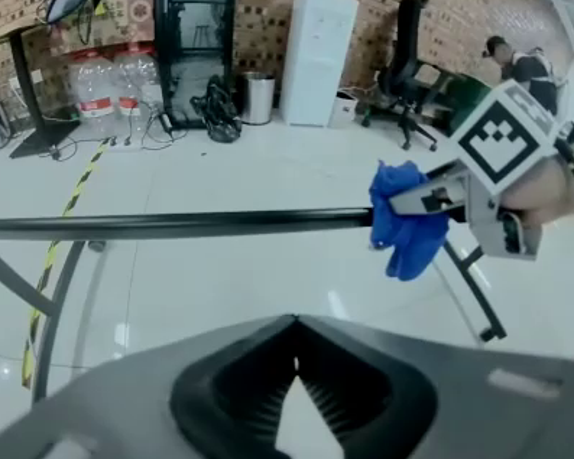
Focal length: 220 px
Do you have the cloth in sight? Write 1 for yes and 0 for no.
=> 1
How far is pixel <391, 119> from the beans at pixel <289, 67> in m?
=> No beans in view, so I can't say.
